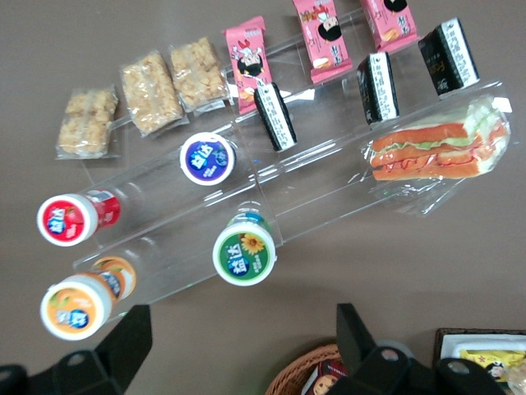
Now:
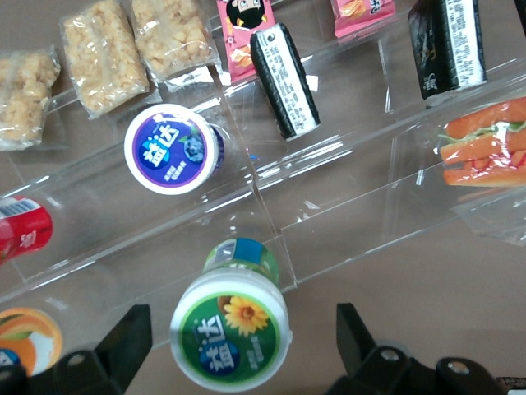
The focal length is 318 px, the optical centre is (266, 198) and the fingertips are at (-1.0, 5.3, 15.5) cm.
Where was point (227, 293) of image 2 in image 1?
[242, 232]
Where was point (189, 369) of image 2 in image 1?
[222, 272]
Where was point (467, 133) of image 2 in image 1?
[381, 149]
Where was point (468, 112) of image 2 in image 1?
[382, 136]
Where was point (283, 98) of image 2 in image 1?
[273, 127]
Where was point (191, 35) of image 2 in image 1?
[213, 81]
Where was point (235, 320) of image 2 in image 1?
[247, 246]
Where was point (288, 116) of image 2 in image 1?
[276, 138]
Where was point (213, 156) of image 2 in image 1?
[232, 162]
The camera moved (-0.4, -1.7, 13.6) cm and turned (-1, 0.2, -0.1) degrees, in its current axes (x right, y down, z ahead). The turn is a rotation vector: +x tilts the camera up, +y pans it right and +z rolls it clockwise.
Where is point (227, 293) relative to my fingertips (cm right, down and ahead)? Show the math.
Match in image 1: (242, 232)
Lens distortion: small
Without the rotation = (242, 232) rotated by (1, -0.2, 0.1) degrees = (241, 226)
Disparity in y = 226 - 293 = -67 px
Pixels from centre = 226 - 198 = 28 px
Depth = (focal length · move down - pixels from centre · move ahead) / disparity = (318 · (-1.7) - 28 · 13.6) / (-67) = (-540.6 - 380.8) / (-67) = -921.4 / (-67) = 13.8 cm
Right of the camera = (x - centre x) · depth / focal length = (227 - 266) · 13.8 / 318 = -1.7 cm
Down from the camera = (y - centre y) · depth / focal length = (293 - 198) · 13.8 / 318 = 4.1 cm
From the fingertips = (right, down, depth) - fingertips = (-1.7, 4.1, 13.8) - (-1.0, 5.3, 15.5) = (-0.7, -1.2, -1.7) cm
Would closing now pinch that exact spot? maybe
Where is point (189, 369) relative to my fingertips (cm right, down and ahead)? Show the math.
Match in image 1: (222, 272)
Lens distortion: small
Without the rotation = (222, 272) rotated by (1, -0.2, 0.1) degrees = (221, 266)
Disparity in y = 266 - 369 = -103 px
Pixels from centre = 266 - 198 = 68 px
Depth = (focal length · move down - pixels from centre · move ahead) / disparity = (318 · (-1.7) - 68 · 13.6) / (-103) = (-540.6 - 924.8) / (-103) = -1465.4 / (-103) = 14.2 cm
Right of the camera = (x - centre x) · depth / focal length = (189 - 266) · 14.2 / 318 = -3.4 cm
Down from the camera = (y - centre y) · depth / focal length = (369 - 198) · 14.2 / 318 = 7.6 cm
From the fingertips = (right, down, depth) - fingertips = (-3.4, 7.6, 14.2) - (-1.0, 5.3, 15.5) = (-2.4, 2.3, -1.3) cm
Would closing now pinch that exact spot? no
